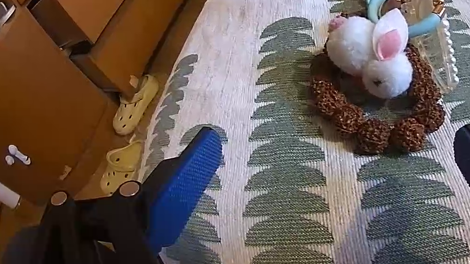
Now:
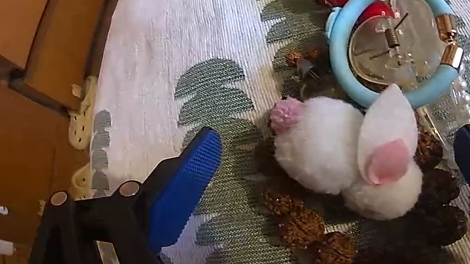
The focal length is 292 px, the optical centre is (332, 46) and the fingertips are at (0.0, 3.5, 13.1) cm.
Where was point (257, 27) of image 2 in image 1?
[324, 4]
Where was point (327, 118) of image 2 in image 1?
[357, 25]
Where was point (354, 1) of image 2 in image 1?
out of view
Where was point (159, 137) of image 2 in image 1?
[241, 61]
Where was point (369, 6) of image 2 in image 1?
out of view
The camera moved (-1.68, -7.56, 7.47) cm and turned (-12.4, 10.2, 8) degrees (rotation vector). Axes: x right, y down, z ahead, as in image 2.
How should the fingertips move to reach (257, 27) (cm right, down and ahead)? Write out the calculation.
In image 1: (324, 4)
Lens distortion: small
Corrected for the turn = (324, 4) rotated by (12.4, -10.2, -8) degrees = (258, -60)
Parallax in y = -60 - 27 = -87 px
Pixels from centre = -60 - 46 = -106 px
Depth = (focal length × move down - pixels from centre × move ahead) / parallax = (292 × (-7.56) - (-106) × 7.47) / (-87) = (-2207.52 - (-791.82)) / (-87) = -1415.7 / (-87) = 16.3 cm
Right of the camera = (x - centre x) × depth / focal length = (257 - 332) × 16.3 / 292 = -4.2 cm
Down from the camera = (y - centre y) × depth / focal length = (27 - 46) × 16.3 / 292 = -1.1 cm
Offset = (right, down, depth) - fingertips = (-4.2, -1.1, 16.3) - (0.0, 3.5, 13.1) = (-4.2, -4.6, 3.2) cm
Is that point where the fingertips would close? no
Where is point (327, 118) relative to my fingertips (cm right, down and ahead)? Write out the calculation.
In image 1: (357, 25)
Lens distortion: small
Corrected for the turn = (357, 25) rotated by (12.4, -10.2, -8) degrees = (297, -40)
Parallax in y = -40 - 118 = -158 px
Pixels from centre = -40 - 46 = -86 px
Depth = (focal length × move down - pixels from centre × move ahead) / parallax = (292 × (-7.56) - (-86) × 7.47) / (-158) = (-2207.52 - (-642.42)) / (-158) = -1565.1 / (-158) = 9.9 cm
Right of the camera = (x - centre x) × depth / focal length = (327 - 332) × 9.9 / 292 = -0.2 cm
Down from the camera = (y - centre y) × depth / focal length = (118 - 46) × 9.9 / 292 = 2.4 cm
Offset = (right, down, depth) - fingertips = (-0.2, 2.4, 9.9) - (0.0, 3.5, 13.1) = (-0.2, -1.1, -3.2) cm
Is that point where the fingertips would close? maybe
